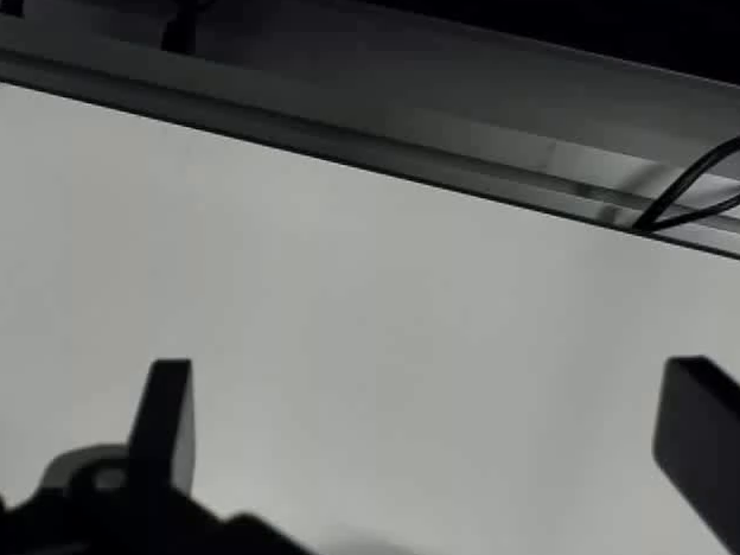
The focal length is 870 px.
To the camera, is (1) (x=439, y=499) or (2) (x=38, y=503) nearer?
(2) (x=38, y=503)

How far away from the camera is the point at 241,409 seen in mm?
505

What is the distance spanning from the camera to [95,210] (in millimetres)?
486

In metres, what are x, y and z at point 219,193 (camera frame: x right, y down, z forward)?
(-0.085, -0.047, 0.482)

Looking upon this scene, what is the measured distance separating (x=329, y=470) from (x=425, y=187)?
17.3 centimetres

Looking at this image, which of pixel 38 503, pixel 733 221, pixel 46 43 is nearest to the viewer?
pixel 38 503

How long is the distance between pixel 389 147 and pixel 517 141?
7.1 cm

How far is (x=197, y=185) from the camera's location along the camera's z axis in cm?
48.2

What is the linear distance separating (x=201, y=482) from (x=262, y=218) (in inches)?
6.47

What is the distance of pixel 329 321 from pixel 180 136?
0.438 ft

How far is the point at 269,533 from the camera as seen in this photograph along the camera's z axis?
0.317ft

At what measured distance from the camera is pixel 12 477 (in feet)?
1.701

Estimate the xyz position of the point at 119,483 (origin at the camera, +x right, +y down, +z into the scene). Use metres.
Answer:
(-0.033, 0.027, 0.111)

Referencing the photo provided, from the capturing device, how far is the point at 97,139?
1.568ft

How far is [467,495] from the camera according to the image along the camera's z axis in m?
0.510

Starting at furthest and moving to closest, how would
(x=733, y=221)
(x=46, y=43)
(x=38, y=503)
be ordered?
(x=733, y=221), (x=46, y=43), (x=38, y=503)

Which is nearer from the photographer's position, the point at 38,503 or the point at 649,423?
the point at 38,503

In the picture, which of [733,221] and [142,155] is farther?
[733,221]

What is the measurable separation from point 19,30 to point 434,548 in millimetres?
383

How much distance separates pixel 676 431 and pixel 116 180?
0.386 meters

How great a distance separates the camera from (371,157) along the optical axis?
0.488 metres

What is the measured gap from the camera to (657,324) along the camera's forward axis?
19.26 inches

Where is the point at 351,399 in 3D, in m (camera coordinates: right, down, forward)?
(-0.011, 0.070, 0.502)
